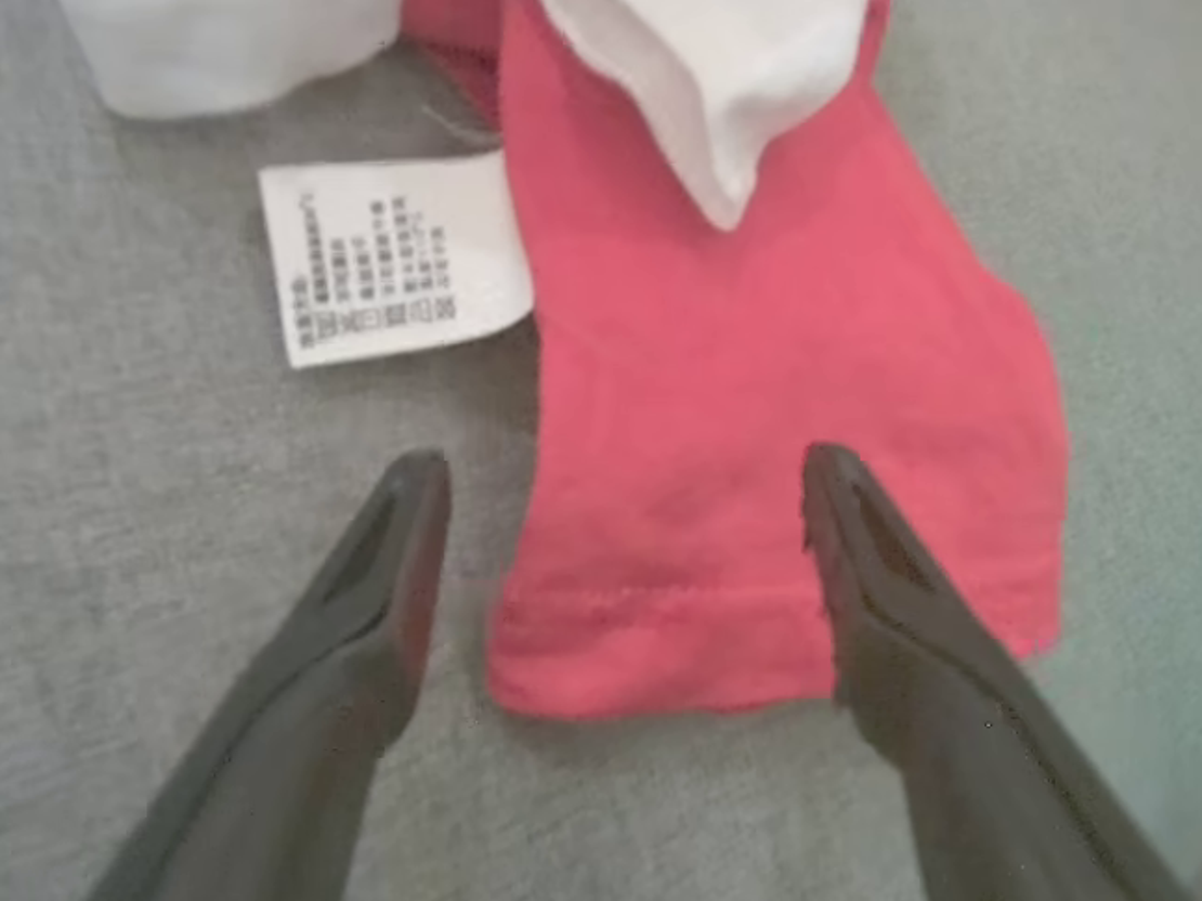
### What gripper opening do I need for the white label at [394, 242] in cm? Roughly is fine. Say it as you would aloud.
Three centimetres

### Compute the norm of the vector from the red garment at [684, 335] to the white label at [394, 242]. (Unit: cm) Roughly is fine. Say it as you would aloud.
Four centimetres

